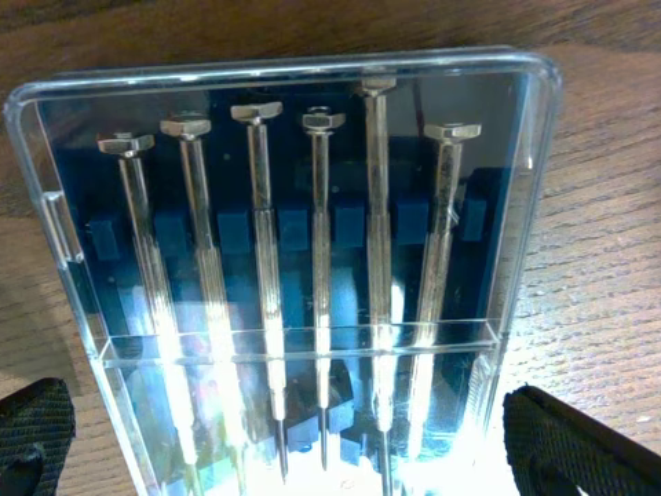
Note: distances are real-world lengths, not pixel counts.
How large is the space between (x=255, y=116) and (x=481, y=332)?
0.062 metres

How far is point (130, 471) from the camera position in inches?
4.28

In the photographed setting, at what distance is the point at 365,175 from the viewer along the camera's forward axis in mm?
76

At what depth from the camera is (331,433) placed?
0.334 ft

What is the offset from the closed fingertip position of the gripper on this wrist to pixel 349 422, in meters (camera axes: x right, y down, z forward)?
(0.014, 0.005, 0.006)

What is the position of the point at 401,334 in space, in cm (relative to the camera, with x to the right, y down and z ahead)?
(1.4, 1.7, 9.1)

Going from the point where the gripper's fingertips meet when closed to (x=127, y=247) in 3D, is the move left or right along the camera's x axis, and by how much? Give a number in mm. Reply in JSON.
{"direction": "left", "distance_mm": 27}

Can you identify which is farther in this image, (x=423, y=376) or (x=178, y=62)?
(x=423, y=376)

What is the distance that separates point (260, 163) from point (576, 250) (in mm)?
64

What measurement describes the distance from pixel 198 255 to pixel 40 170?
0.099ft

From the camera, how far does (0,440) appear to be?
0.225ft

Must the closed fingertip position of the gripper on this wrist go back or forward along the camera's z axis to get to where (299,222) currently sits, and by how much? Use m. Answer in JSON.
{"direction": "back", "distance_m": 0.018}

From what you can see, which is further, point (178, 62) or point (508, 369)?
point (508, 369)

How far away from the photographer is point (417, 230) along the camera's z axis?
0.258 feet

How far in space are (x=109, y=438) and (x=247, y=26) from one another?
0.097 meters

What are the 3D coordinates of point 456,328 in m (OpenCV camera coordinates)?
(0.025, 0.016, 0.093)

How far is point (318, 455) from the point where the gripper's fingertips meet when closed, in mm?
19

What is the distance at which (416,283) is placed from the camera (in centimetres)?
8.6

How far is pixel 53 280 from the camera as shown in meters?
0.082

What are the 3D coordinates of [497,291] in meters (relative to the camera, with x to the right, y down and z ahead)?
(0.033, 0.009, 0.091)

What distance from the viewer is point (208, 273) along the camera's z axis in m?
0.080

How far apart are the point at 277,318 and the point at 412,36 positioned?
0.054 meters

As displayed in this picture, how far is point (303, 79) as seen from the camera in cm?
6.8

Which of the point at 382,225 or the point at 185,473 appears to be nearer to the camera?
the point at 382,225

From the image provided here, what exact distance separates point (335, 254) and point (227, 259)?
2.0cm
